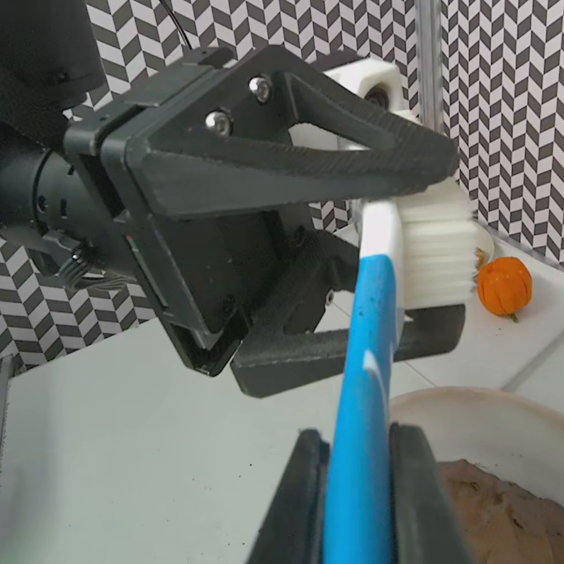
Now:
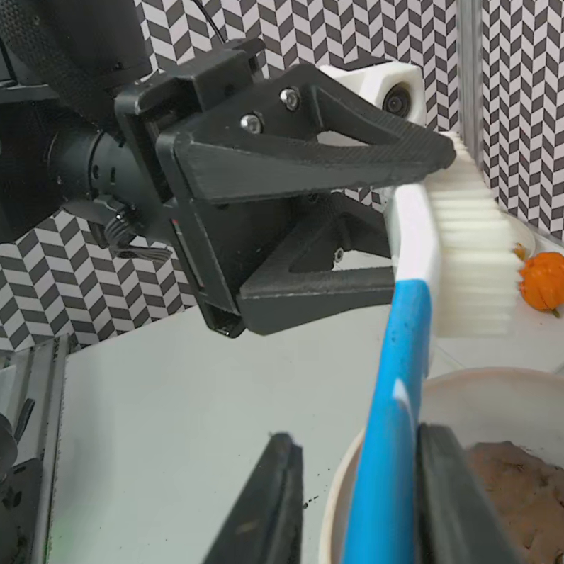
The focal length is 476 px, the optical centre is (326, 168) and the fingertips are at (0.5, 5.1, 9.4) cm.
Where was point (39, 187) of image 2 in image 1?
out of view
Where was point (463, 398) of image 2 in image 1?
[421, 416]
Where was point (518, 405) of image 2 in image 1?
[473, 423]
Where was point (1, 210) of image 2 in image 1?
out of view
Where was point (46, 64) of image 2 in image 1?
out of view
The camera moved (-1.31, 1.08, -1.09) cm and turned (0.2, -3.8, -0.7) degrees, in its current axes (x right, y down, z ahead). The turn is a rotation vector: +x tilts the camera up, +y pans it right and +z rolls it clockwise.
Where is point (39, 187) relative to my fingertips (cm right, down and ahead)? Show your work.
In image 1: out of view, so can't triangulate
Estimated depth: about 21.5 cm
Right of the camera = (x - centre x) * depth / focal length = (39 - 326) * 21.5 / 476 = -13.0 cm
Down from the camera = (y - centre y) * depth / focal length = (187 - 168) * 21.5 / 476 = 0.9 cm
Offset = (right, down, depth) - fingertips = (-13.0, 0.9, 21.5) - (0.5, 5.1, 9.4) = (-13.5, -4.2, 12.1) cm
Between the fingers? no
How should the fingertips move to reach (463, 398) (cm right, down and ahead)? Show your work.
In image 1: (421, 416)
Lens distortion: small
With the camera's turn undone = (421, 416) rotated by (-0.2, 3.8, 0.7) degrees = (451, 423)
Parallax in y = 423 - 398 = 25 px
Pixels from centre = 423 - 168 = 255 px
Depth = (focal length * move down - pixels from centre * move ahead) / parallax = (476 * 1.08 - 255 * (-1.09)) / 25 = (514.08 - (-277.95)) / 25 = 792.03 / 25 = 31.7 cm
Right of the camera: about 9.0 cm
Down from the camera: about 14.2 cm
Offset = (right, down, depth) - fingertips = (9.0, 14.2, 31.7) - (0.5, 5.1, 9.4) = (8.5, 9.1, 22.3) cm
Between the fingers? no
